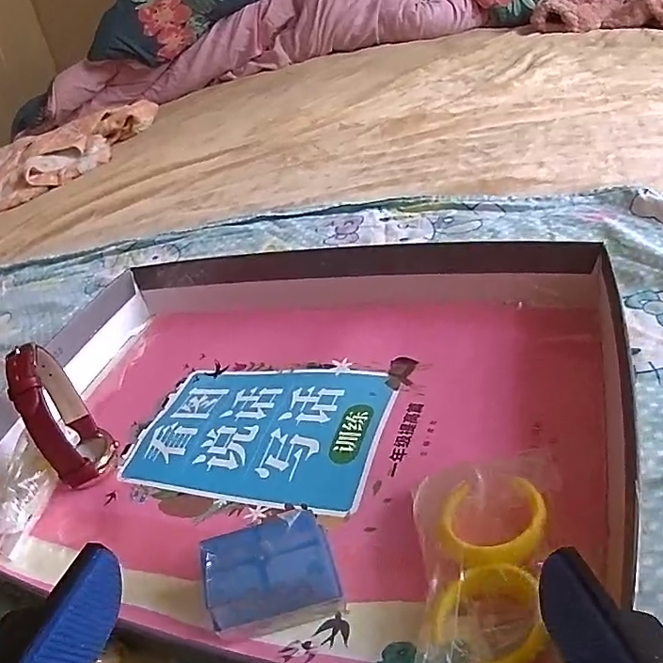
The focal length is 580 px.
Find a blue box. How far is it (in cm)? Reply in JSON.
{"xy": [269, 577], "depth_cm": 17.3}
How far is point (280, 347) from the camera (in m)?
0.32
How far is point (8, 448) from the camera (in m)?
0.29
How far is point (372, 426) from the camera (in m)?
0.25
